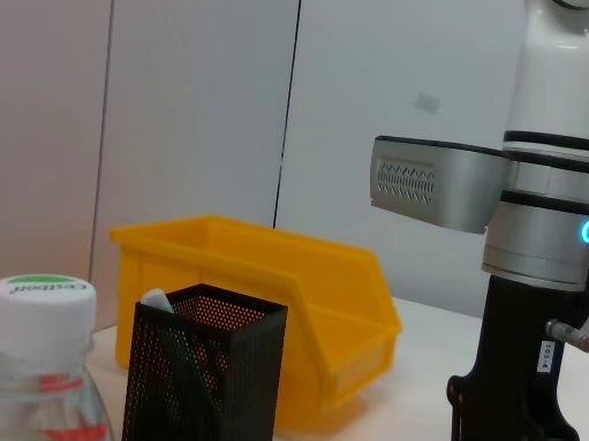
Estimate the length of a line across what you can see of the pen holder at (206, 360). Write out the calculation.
True span: about 9.6 cm
Opposite edges: (130, 365), (278, 380)
Span in the image = sqrt((278 - 130)^2 + (380 - 365)^2) = 149 px
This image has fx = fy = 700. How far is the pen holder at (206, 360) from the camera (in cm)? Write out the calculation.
Distance = focal length * true span / span in the image = 700 * 9.6 / 149 = 45.1 cm
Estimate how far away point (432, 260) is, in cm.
95.9
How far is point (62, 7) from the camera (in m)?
0.58
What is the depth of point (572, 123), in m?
0.42
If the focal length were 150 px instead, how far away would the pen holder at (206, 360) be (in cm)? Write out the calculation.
Distance = focal length * true span / span in the image = 150 * 9.6 / 149 = 9.7 cm
